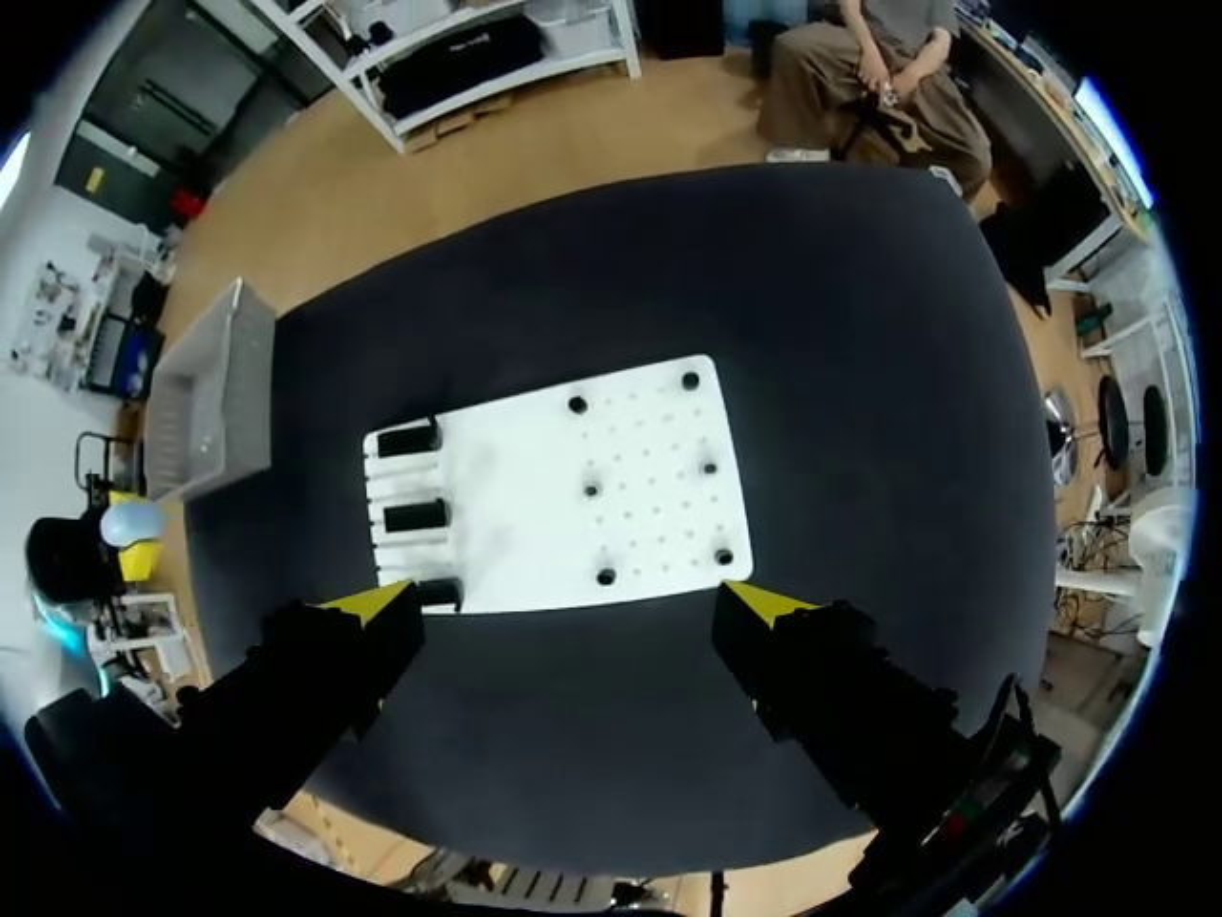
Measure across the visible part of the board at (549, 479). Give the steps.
Physical size ≈ 15.9 cm
Endpoints: (533, 393), (574, 607)
Size in pixels = √((574 - 533)² + (607 - 393)²) = 218 px
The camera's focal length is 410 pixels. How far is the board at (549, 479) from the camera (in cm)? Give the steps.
Distance = focal length × physical size / size in pixels = 410 × 15.9 / 218 = 29.9 cm
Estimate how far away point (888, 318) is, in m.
0.25
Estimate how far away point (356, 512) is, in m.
0.33
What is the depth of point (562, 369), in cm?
30.1
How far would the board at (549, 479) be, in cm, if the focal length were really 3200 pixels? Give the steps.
Distance = focal length × physical size / size in pixels = 3200 × 15.9 / 218 = 233.4 cm
